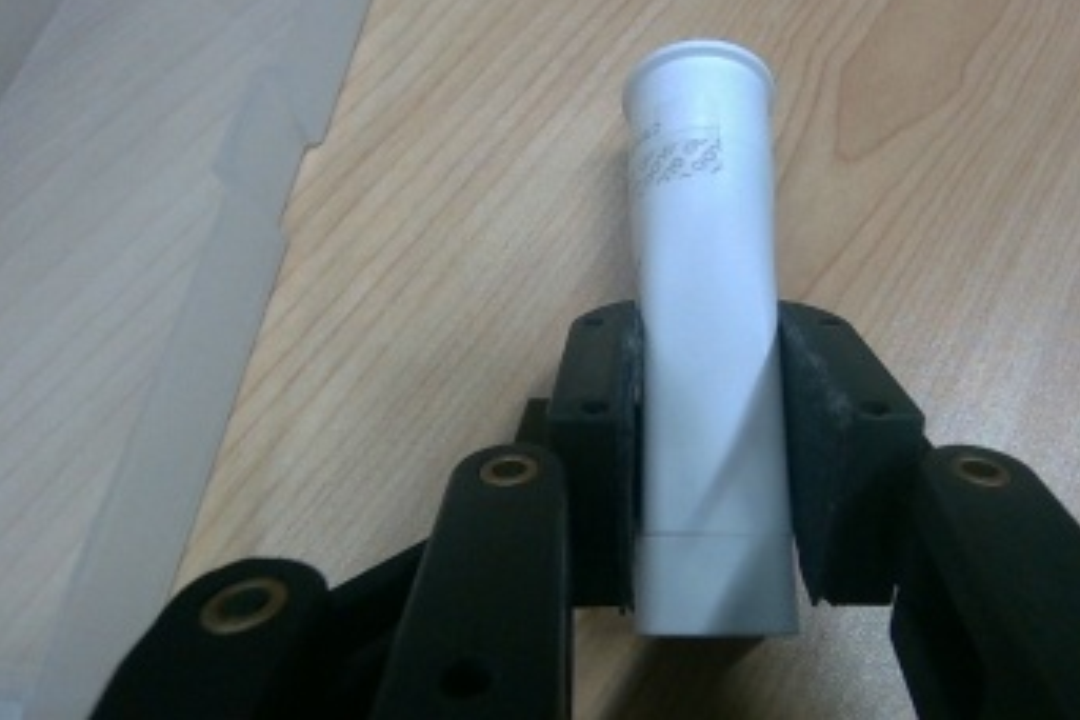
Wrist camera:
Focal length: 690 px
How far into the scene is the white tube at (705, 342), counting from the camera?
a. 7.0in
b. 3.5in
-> b. 3.5in
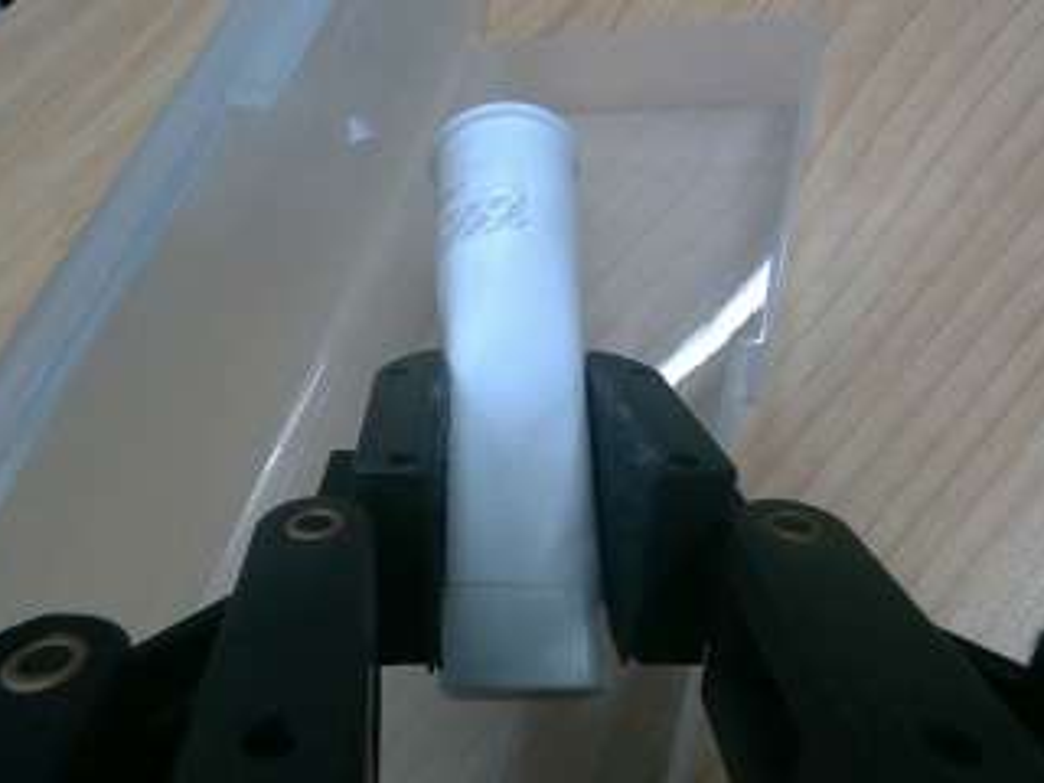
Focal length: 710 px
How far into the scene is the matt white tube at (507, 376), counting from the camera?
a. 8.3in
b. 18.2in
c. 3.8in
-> c. 3.8in
